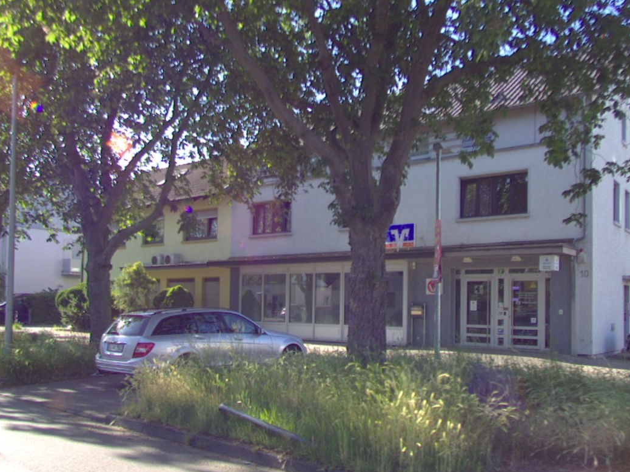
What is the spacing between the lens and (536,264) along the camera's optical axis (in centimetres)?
1790

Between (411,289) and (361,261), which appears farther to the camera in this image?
(411,289)

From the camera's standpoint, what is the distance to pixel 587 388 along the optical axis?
22.3ft

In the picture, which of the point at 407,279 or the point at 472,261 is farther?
the point at 407,279

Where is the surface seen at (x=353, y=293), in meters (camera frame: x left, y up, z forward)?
(-0.58, -0.83, 8.99)

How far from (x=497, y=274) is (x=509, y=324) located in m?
1.52

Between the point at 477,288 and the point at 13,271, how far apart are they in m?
30.6

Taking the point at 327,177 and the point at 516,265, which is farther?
the point at 516,265

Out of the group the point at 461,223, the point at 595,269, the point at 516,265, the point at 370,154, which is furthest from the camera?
the point at 461,223

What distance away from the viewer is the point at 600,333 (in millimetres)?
17373

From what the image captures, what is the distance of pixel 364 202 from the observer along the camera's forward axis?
9035mm

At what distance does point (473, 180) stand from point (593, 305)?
5.28 metres

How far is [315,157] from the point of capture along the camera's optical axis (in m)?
8.70

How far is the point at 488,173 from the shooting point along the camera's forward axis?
19.1 metres

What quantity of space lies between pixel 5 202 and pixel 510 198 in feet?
54.3

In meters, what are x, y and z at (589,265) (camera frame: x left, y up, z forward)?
(-7.66, -0.82, 17.08)

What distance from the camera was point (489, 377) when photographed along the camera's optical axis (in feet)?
22.3

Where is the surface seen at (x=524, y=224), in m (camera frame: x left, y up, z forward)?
(-6.25, 0.31, 18.29)

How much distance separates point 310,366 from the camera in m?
7.37

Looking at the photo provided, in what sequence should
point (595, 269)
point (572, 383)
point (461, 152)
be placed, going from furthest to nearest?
1. point (595, 269)
2. point (461, 152)
3. point (572, 383)

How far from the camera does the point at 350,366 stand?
335 inches

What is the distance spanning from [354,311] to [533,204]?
1113 cm

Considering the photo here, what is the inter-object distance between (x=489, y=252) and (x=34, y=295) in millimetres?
31817
